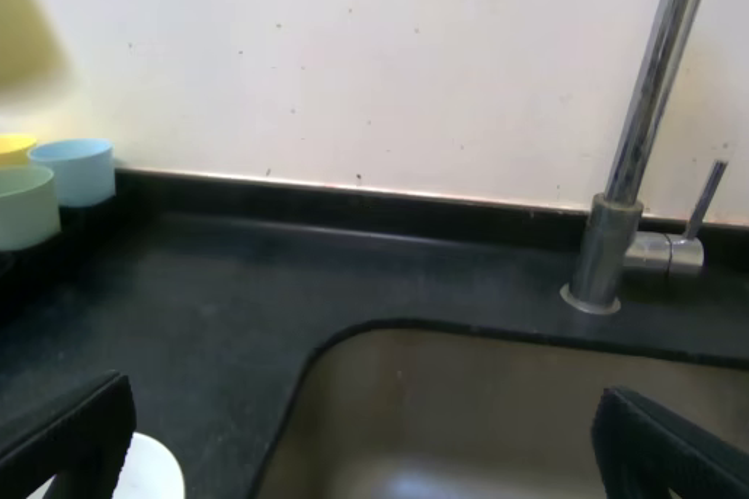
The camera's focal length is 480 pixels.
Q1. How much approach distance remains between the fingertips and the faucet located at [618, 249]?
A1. About 10.2 in, forward only.

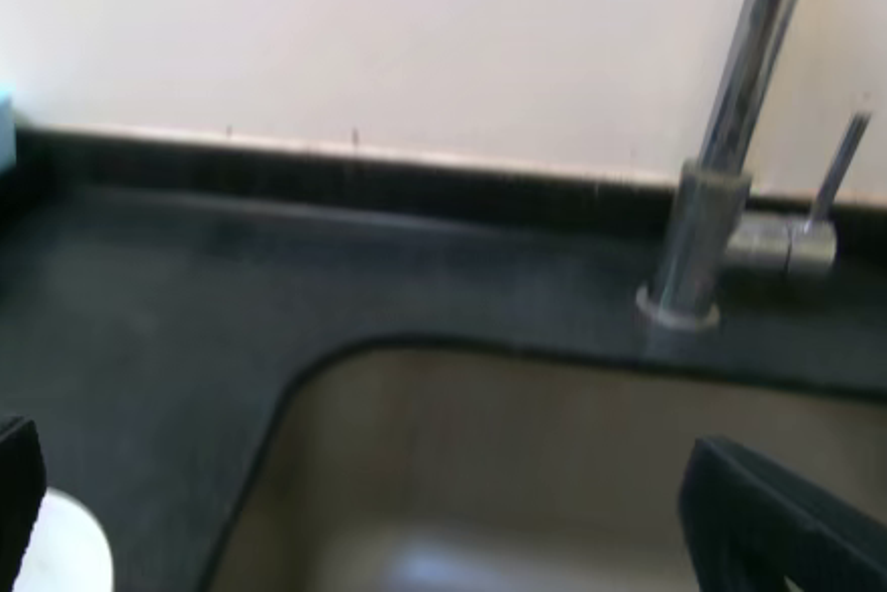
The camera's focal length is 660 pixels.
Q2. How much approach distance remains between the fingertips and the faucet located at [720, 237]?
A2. About 10.2 in, forward only.

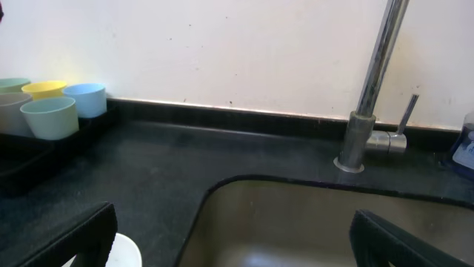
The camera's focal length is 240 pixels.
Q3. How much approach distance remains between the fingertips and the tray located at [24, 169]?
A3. About 7.4 in, forward only.

